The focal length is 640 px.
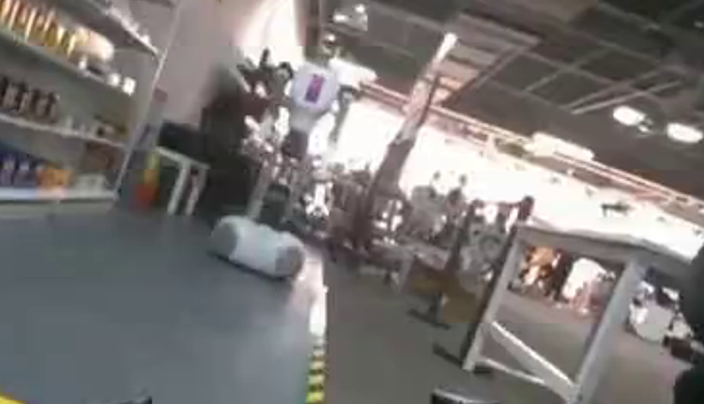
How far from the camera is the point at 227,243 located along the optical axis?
3.927m

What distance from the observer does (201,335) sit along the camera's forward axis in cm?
214.7

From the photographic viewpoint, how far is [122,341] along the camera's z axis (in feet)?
5.875

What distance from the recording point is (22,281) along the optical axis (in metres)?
2.023

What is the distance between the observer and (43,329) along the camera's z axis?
163.8 cm

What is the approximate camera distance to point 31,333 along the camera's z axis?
1.572 m

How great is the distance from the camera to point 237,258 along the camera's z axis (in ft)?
12.823

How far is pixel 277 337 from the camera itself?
2558mm
